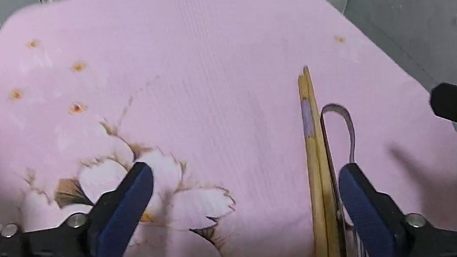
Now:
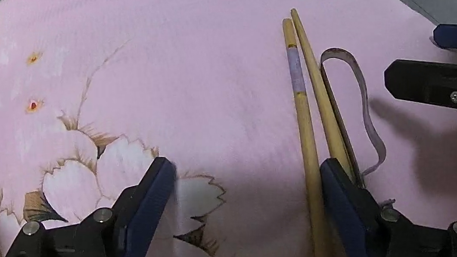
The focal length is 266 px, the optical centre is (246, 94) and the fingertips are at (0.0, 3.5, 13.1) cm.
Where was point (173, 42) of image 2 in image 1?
[205, 78]
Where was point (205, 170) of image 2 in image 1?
[223, 184]
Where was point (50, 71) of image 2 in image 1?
[95, 82]
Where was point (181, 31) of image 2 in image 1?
[212, 70]
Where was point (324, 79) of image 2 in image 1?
[323, 129]
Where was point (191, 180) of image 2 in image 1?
[210, 190]
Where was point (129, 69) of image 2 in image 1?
[165, 94]
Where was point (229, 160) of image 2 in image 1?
[242, 179]
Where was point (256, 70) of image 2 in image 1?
[270, 113]
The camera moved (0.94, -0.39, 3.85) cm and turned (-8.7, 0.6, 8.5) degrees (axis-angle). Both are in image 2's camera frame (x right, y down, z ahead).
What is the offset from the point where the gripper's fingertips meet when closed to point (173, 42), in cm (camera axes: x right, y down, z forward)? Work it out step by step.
Same point in image 1: (205, 78)
Lens distortion: too large to triangulate
Estimated depth ≈ 16.6 cm
Right of the camera ≈ -4.7 cm
Down from the camera ≈ -3.4 cm
From the fingertips = (right, down, depth) - fingertips = (-4.7, -3.4, 16.6) - (0.0, 3.5, 13.1) = (-4.7, -6.9, 3.5) cm
Would closing now pinch that exact spot? no
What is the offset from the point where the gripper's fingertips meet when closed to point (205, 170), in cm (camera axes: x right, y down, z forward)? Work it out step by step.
Same point in image 1: (223, 184)
Lens distortion: small
With the camera's turn undone = (223, 184) rotated by (8.7, -0.6, -8.5) degrees = (231, 144)
Parallax in x = 231 - 205 = 26 px
Pixels from centre = 231 - 246 = -15 px
Depth = (focal length * move right - pixels from centre * move ahead) / parallax = (266 * 0.94 - (-15) * 3.85) / 26 = (250.04 - (-57.75)) / 26 = 307.79 / 26 = 11.8 cm
Right of the camera ≈ -1.9 cm
Down from the camera ≈ 3.5 cm
From the fingertips = (right, down, depth) - fingertips = (-1.9, 3.5, 11.8) - (0.0, 3.5, 13.1) = (-1.9, 0.0, -1.3) cm
Would closing now pinch that exact spot? yes
